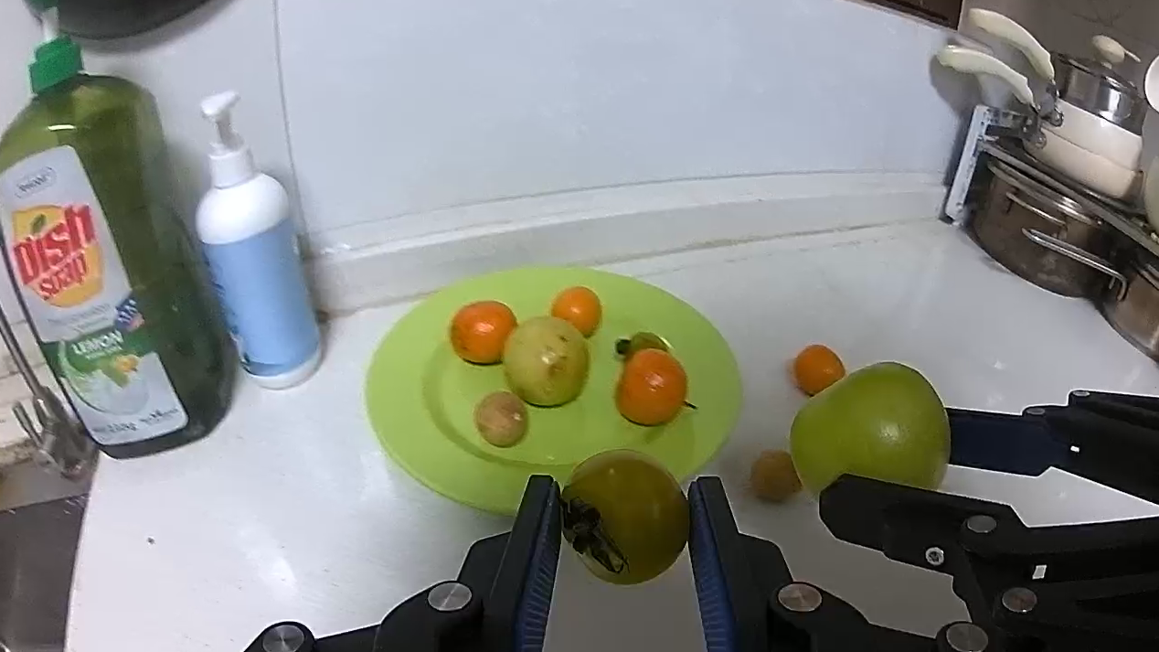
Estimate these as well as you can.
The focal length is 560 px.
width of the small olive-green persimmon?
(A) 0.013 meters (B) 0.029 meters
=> B
